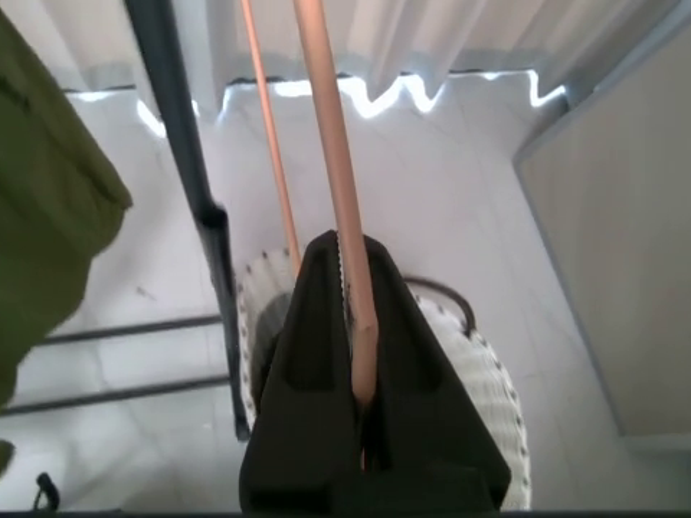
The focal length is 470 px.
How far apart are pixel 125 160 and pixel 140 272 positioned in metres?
0.327

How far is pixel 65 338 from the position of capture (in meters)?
1.011

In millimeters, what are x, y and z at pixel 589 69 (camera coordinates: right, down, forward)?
(705, -552, 1410)

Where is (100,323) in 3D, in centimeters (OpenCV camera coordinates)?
(-58.1, 15.1, 104.1)

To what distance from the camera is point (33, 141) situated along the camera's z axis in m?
0.434

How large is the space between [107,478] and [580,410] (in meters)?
1.120

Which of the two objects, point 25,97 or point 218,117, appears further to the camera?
point 218,117

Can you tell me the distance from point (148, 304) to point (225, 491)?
459mm

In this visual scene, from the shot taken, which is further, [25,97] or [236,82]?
[236,82]

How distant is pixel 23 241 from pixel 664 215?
1156mm

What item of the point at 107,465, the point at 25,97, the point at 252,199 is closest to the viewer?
the point at 25,97

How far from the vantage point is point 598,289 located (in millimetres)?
1201

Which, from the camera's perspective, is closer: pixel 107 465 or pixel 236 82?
pixel 107 465

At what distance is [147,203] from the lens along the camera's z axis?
3.834 feet

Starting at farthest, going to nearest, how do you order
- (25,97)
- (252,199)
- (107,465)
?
(252,199), (107,465), (25,97)

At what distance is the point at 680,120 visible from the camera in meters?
0.970

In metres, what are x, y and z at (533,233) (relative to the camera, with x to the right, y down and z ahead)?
(0.521, -0.071, 1.355)

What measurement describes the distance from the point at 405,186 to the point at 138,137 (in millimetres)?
752

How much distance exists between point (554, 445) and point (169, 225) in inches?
43.03

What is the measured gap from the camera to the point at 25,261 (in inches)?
19.85

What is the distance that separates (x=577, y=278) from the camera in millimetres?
1253

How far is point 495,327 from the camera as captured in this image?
1.230m

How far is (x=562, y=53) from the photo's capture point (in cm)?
143.0
